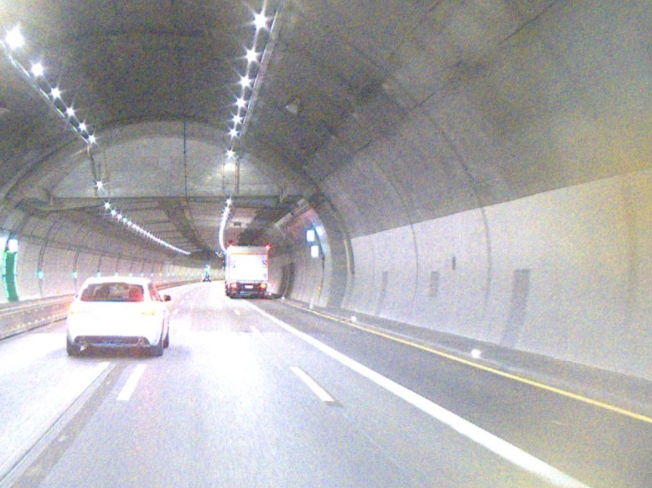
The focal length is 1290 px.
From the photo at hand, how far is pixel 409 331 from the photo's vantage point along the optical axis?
34546 millimetres

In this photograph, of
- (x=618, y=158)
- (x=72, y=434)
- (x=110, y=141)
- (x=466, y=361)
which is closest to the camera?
(x=72, y=434)

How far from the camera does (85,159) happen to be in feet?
204

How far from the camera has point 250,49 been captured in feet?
121

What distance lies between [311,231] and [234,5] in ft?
111

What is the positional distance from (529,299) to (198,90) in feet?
77.9

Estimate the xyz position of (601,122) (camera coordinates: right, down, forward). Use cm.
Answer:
(433, -183, 2088)

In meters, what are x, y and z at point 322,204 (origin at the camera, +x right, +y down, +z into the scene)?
(-0.16, -1.75, 60.14)

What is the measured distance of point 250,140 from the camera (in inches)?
2325

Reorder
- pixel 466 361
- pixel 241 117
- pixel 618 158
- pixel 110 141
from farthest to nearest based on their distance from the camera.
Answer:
pixel 110 141, pixel 241 117, pixel 466 361, pixel 618 158

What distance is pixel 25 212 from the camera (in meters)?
62.4

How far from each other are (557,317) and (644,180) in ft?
16.9

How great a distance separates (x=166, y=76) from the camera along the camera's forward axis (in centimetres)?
4527

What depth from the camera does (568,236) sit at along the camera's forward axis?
24.4 metres

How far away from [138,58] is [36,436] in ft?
101

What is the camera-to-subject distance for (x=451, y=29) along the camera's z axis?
79.0 ft

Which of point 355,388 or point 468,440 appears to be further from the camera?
point 355,388

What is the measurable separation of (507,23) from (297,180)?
38.7 meters

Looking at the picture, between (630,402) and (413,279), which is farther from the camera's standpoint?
(413,279)

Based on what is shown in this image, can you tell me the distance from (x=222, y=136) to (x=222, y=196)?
7848 millimetres

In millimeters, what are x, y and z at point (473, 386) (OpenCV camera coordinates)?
(2073, 1927, 18490)

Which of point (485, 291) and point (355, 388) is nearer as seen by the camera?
point (355, 388)

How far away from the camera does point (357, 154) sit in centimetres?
4263
